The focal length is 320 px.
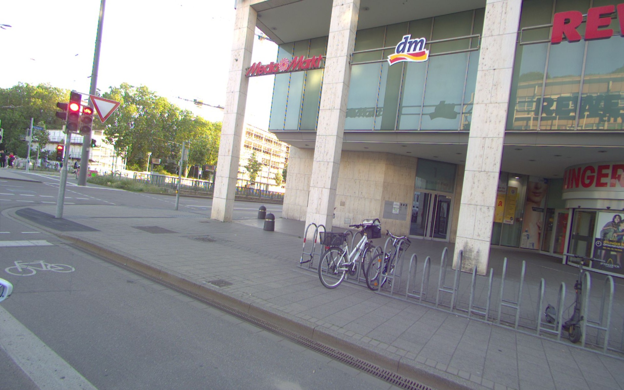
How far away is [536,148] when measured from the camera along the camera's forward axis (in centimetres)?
1160

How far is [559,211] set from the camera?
57.4ft

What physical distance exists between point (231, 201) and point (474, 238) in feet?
32.1

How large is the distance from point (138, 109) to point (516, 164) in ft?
281

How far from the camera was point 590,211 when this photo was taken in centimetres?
1296

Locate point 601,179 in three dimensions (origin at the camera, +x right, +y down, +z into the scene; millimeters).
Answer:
(11008, -904, 12251)

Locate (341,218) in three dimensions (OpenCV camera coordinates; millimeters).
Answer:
(1575, 814, 17801)

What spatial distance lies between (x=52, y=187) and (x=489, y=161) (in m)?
22.6

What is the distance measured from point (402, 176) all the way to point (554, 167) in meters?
6.70

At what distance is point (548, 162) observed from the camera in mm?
13614

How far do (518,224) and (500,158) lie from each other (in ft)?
39.2

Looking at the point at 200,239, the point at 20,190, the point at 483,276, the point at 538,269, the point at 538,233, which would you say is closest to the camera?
the point at 483,276

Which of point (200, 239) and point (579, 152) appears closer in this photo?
point (200, 239)

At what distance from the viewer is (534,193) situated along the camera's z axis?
18178 millimetres

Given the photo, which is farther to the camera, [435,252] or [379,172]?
[379,172]

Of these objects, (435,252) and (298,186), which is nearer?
(435,252)

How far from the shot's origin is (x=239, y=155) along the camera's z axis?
14.4 metres

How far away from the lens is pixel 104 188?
2357cm

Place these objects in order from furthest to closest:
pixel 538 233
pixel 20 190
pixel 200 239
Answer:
1. pixel 538 233
2. pixel 20 190
3. pixel 200 239

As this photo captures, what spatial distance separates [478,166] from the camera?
8910mm

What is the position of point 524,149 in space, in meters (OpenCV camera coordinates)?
(7.88, -1.96, 11.95)

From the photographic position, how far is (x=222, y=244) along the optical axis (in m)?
9.07

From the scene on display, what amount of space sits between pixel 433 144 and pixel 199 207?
15109 mm
